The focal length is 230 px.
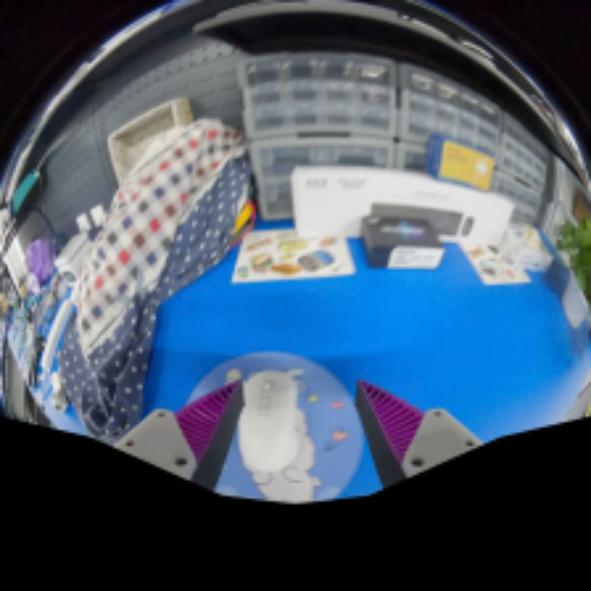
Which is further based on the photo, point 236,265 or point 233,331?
point 236,265

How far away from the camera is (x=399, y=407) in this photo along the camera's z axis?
0.357 ft

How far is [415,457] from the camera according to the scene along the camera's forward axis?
6.2 cm

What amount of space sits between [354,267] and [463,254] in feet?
0.87

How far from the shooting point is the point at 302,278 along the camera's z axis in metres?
0.38

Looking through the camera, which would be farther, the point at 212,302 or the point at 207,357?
the point at 212,302

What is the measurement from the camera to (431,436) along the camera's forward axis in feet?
0.24

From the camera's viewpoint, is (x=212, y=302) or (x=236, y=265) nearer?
(x=212, y=302)

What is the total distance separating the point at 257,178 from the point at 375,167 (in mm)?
239

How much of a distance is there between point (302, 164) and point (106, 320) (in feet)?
1.51

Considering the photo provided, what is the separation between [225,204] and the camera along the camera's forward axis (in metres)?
0.38

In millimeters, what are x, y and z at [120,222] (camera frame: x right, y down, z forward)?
(-278, -113, 270)

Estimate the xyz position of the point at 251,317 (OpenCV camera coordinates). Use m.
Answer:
(-0.065, 0.034, 0.338)

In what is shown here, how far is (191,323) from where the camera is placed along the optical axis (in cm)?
33.8

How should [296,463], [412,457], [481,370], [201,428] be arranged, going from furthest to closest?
[481,370], [296,463], [201,428], [412,457]

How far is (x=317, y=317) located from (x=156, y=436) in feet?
0.90

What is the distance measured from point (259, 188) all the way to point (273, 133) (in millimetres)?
123

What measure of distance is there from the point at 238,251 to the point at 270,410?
31.6 cm

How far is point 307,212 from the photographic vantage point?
0.41 meters

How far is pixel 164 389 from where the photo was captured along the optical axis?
264mm

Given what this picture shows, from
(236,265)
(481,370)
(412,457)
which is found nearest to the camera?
(412,457)

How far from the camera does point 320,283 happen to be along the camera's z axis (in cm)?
37.2

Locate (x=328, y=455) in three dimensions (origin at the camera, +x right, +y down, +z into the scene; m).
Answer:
(0.035, 0.173, 0.203)
